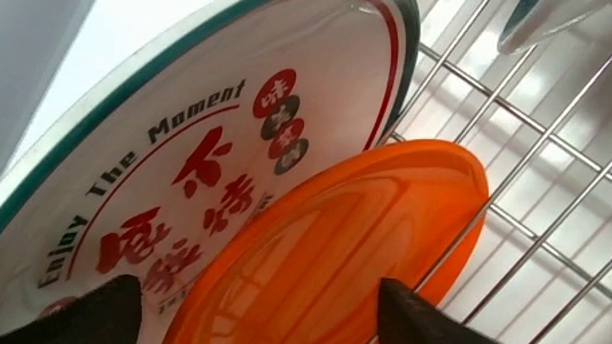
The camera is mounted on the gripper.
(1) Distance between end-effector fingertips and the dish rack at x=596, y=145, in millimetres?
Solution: 180 millimetres
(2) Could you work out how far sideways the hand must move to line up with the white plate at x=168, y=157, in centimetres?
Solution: left by 2.4 centimetres
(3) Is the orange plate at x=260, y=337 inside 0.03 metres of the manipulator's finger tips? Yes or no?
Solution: no
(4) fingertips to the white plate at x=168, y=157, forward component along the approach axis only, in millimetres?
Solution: 23 millimetres
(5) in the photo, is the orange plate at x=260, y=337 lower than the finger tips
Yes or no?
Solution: yes
